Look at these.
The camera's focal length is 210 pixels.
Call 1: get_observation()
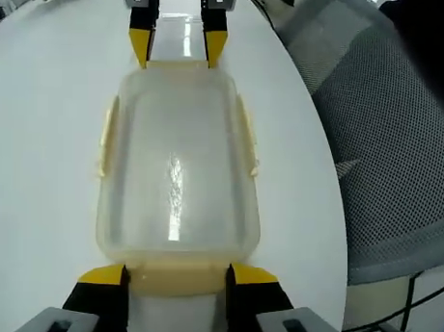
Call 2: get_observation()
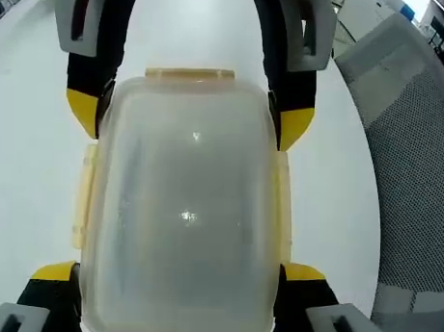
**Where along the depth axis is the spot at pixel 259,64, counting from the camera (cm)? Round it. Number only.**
23

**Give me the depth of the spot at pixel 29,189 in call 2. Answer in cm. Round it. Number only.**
15

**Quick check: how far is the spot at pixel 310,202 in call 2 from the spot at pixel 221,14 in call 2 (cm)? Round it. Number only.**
31

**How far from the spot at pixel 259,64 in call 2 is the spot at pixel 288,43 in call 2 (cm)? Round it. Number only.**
18

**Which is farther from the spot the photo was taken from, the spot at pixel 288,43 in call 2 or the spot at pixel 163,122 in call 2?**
spot at pixel 163,122 in call 2

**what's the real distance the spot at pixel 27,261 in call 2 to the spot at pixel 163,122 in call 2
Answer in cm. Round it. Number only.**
20

